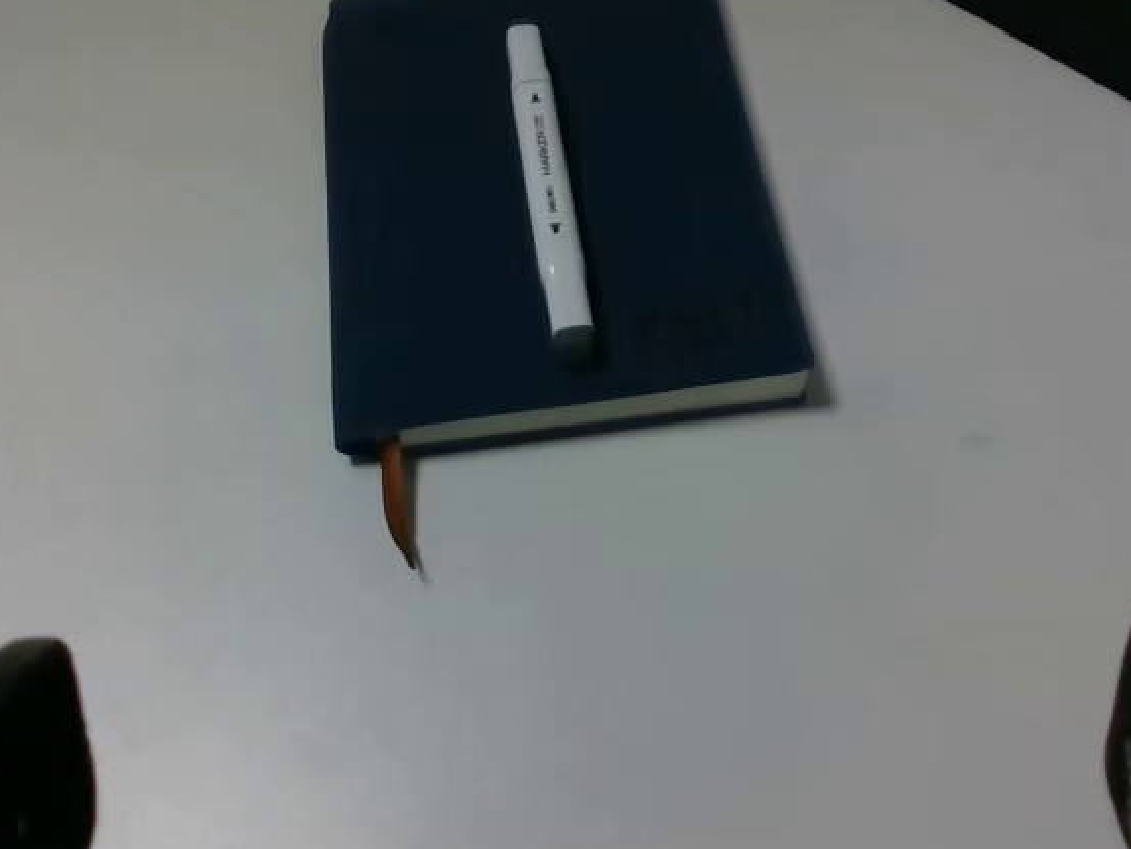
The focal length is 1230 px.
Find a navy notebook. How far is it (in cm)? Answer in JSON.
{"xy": [445, 362], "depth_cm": 40.2}
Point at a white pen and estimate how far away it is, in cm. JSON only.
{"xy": [553, 222], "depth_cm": 41.2}
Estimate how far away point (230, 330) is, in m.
0.439
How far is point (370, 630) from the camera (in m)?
0.372
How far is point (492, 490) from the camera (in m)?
0.395
